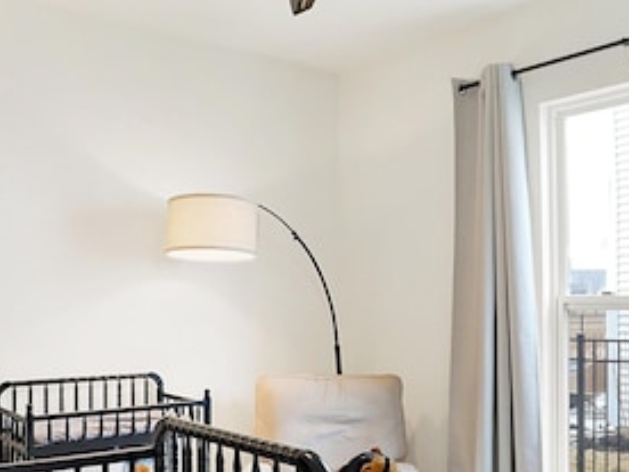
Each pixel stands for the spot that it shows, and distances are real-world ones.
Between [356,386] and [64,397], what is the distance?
1.36 metres

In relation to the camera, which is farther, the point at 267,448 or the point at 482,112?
the point at 482,112

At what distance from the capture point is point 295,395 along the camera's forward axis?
11.8 ft

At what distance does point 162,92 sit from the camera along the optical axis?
3.76 m

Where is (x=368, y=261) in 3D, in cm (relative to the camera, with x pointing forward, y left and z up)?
(429, -29, -15)

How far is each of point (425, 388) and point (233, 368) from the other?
1.00m

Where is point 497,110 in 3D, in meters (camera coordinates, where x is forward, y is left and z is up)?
(3.48, -0.79, 0.54)

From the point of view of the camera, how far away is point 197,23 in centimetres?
367

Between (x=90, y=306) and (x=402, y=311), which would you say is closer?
(x=90, y=306)

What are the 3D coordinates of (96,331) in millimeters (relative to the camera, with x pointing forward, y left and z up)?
(3412, 994, -438)

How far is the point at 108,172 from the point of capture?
11.6ft

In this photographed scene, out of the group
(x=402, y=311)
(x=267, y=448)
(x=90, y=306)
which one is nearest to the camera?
(x=267, y=448)

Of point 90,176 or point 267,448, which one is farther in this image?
point 90,176

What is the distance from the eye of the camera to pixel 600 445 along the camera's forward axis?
11.0 feet

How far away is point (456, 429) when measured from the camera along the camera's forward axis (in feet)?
11.6

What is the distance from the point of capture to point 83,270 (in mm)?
3401

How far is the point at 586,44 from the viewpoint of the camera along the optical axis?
3361 millimetres

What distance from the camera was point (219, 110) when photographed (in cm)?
397

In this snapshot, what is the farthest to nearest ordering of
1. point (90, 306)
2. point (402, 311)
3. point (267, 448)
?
1. point (402, 311)
2. point (90, 306)
3. point (267, 448)

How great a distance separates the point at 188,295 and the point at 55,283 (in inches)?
26.8

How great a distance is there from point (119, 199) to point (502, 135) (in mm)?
1745

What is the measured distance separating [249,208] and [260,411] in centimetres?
96

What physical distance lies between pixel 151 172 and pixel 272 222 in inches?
30.2
